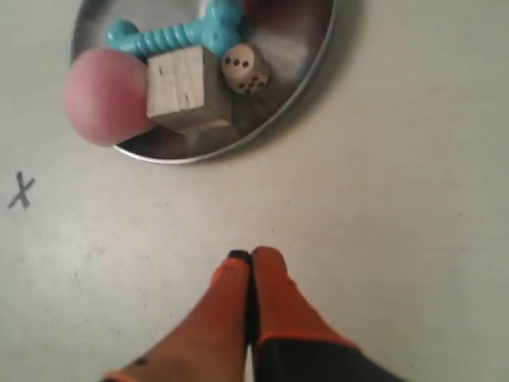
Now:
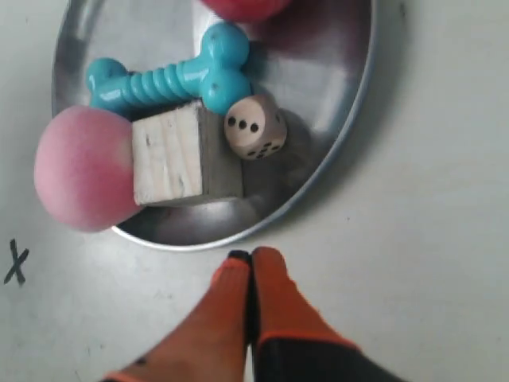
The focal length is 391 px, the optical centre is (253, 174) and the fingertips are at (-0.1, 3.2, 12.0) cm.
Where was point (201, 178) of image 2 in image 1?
[204, 96]
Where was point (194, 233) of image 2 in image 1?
[189, 151]
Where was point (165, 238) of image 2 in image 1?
[164, 155]
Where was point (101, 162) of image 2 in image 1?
[122, 84]
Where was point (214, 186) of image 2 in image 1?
[212, 104]
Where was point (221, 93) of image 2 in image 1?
[220, 41]
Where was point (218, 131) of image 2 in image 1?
[216, 67]
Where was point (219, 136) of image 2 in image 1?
[217, 71]
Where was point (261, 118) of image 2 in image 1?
[251, 57]
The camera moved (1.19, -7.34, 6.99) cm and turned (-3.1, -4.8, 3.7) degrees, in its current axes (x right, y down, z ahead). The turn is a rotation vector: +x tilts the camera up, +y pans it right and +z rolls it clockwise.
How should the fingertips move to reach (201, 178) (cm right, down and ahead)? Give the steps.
In image 1: (204, 96)
Lens distortion: small
With the camera's turn undone = (204, 96) rotated by (3.1, 4.8, -3.7) degrees = (231, 77)
Shift in y = 77 - 178 = -101 px
Pixels from centre = 77 - 174 = -97 px
Depth = (focal length * move down - pixels from centre * move ahead) / shift = (391 * (-7.34) - (-97) * 6.99) / (-101) = (-2869.94 - (-678.03)) / (-101) = -2191.91 / (-101) = 21.7 cm
Right of the camera = (x - centre x) * depth / focal length = (201 - 253) * 21.7 / 391 = -2.9 cm
Down from the camera = (y - centre y) * depth / focal length = (178 - 174) * 21.7 / 391 = 0.2 cm
Offset = (right, down, depth) - fingertips = (-2.9, 0.2, 21.7) - (-0.1, 3.2, 12.0) = (-2.8, -3.0, 9.7) cm
Between the fingers? no
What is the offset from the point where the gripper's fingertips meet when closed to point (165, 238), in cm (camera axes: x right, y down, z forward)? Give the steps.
In image 1: (164, 155)
Lens distortion: small
With the camera's turn undone = (164, 155) rotated by (3.1, 4.8, -3.7) degrees = (196, 139)
Shift in y = 139 - 238 = -99 px
Pixels from centre = 139 - 174 = -35 px
Depth = (focal length * move down - pixels from centre * move ahead) / shift = (391 * (-7.34) - (-35) * 6.99) / (-99) = (-2869.94 - (-244.65)) / (-99) = -2625.29 / (-99) = 26.5 cm
Right of the camera = (x - centre x) * depth / focal length = (165 - 253) * 26.5 / 391 = -6.0 cm
Down from the camera = (y - centre y) * depth / focal length = (238 - 174) * 26.5 / 391 = 4.3 cm
Offset = (right, down, depth) - fingertips = (-6.0, 4.3, 26.5) - (-0.1, 3.2, 12.0) = (-5.9, 1.1, 14.5) cm
Between the fingers? no
